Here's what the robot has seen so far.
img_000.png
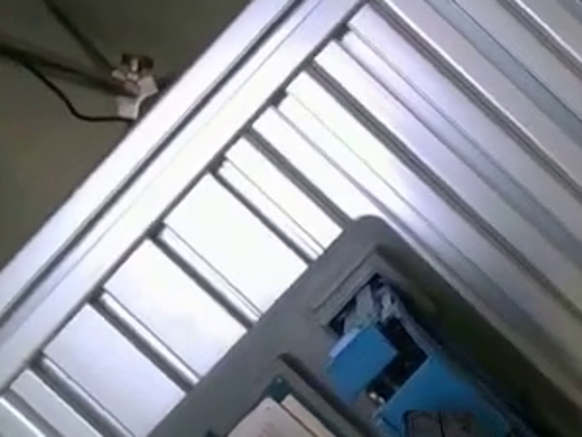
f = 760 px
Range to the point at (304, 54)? Around 0.333 m
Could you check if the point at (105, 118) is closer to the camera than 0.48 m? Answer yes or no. No
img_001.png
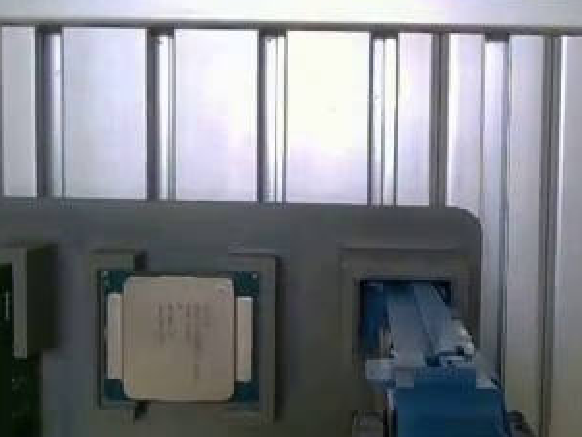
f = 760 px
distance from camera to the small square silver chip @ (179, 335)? Around 0.257 m
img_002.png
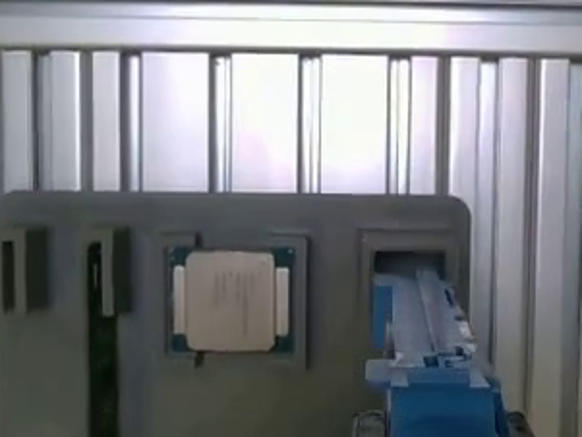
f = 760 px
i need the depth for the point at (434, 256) Around 0.323 m
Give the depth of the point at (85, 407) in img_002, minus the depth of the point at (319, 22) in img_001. 0.057 m
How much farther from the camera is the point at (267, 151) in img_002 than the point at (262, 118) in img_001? 0.066 m
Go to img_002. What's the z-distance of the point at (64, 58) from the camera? Around 0.342 m
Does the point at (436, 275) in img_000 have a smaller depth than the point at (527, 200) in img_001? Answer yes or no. No
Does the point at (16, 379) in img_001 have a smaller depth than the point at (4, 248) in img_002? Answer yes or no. Yes
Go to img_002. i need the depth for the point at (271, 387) Around 0.338 m
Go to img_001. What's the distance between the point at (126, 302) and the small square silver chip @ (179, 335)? Around 0.020 m
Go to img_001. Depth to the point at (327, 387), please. Around 0.268 m
